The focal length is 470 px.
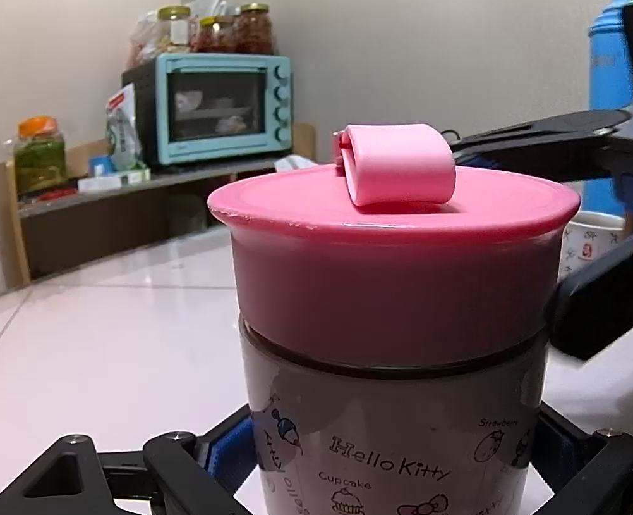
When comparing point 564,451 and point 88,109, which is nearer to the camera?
point 564,451

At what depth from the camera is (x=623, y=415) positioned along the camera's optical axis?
21.3 cm

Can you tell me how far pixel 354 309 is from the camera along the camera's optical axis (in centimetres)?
7.9

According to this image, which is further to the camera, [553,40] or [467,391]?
[553,40]

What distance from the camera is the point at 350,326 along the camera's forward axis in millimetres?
80

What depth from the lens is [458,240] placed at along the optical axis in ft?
0.235

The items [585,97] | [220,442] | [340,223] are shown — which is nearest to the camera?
[340,223]

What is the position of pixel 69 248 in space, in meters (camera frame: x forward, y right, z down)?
(1.094, -0.635, -0.032)

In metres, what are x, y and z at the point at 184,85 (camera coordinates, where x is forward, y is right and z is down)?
(1.117, -0.346, -0.435)

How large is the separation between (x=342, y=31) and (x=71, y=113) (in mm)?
771

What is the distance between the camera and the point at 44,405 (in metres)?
0.264

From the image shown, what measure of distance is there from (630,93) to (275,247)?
481mm

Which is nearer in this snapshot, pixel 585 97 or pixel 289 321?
pixel 289 321

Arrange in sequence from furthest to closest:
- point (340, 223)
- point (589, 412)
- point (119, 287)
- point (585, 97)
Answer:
point (585, 97) → point (119, 287) → point (589, 412) → point (340, 223)

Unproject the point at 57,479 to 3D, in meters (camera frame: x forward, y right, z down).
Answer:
(0.082, -0.058, 0.045)

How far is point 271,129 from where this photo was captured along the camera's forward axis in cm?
131.2

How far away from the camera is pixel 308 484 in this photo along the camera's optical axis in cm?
9.6

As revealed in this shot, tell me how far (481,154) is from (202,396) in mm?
209

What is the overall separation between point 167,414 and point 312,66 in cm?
120.8

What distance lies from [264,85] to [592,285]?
4.250ft

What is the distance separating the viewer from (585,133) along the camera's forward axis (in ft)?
0.509

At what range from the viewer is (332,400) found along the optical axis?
3.41 inches

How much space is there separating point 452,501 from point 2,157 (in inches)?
50.59
